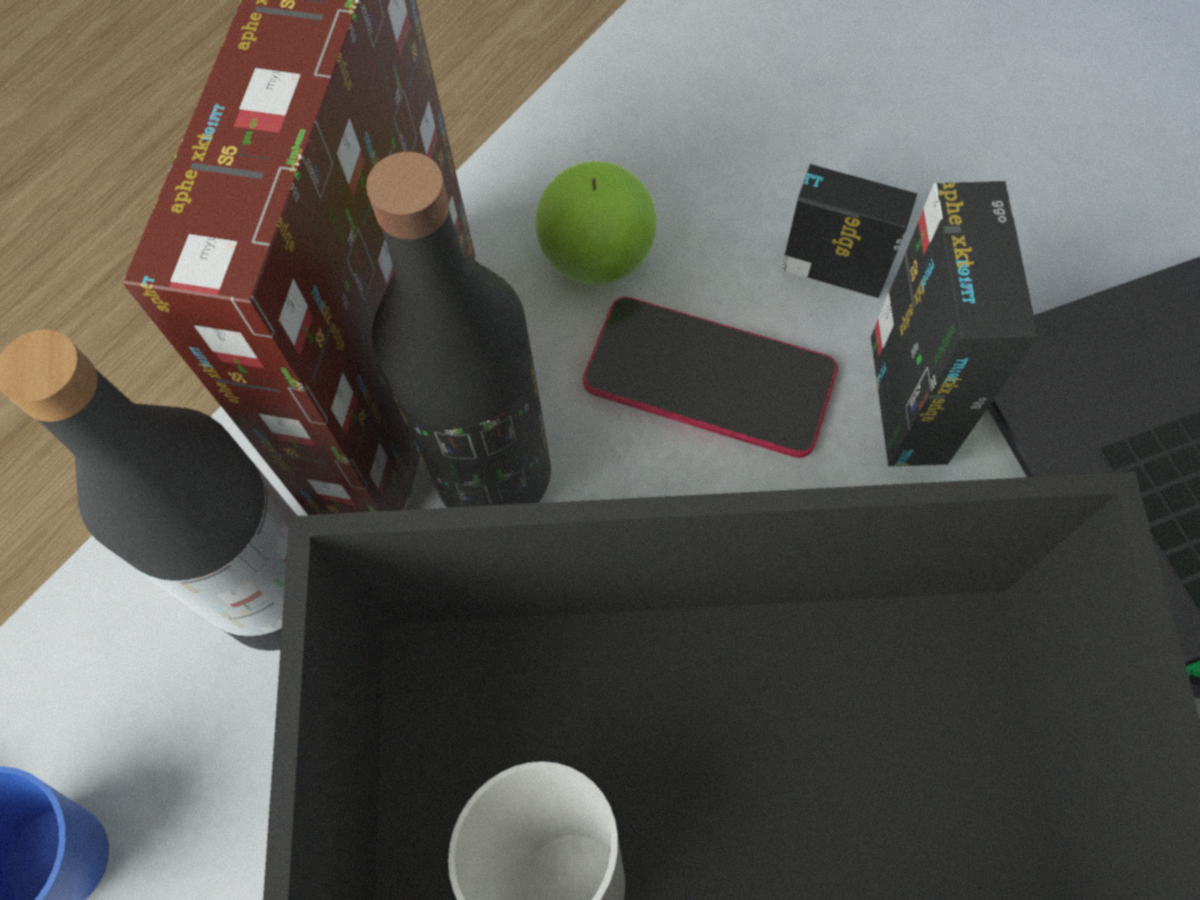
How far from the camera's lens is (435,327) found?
0.492 meters

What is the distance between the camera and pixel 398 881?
60.7cm

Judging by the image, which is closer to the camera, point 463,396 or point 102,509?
point 102,509

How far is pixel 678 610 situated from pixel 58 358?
15.09 inches

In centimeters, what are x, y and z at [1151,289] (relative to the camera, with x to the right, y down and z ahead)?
(37.1, -10.8, 73.3)

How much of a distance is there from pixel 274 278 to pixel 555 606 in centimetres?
28.2

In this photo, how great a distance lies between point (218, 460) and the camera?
495 millimetres

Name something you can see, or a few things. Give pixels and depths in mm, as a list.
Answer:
- phone (711, 376): 720 mm
- bottle (162, 488): 470 mm

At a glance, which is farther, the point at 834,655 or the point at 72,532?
the point at 72,532

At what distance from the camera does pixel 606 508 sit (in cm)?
51.3

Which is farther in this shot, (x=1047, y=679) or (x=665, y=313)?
(x=665, y=313)

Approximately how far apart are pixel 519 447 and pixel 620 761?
0.191 metres

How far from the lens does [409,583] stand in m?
0.589

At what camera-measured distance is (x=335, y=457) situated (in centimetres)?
56.7

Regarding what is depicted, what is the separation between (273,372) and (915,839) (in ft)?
1.401

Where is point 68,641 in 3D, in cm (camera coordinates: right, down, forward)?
(-32.6, 11.8, 66.8)

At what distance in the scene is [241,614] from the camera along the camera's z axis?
58.7cm

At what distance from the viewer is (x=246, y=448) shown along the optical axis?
0.717 m
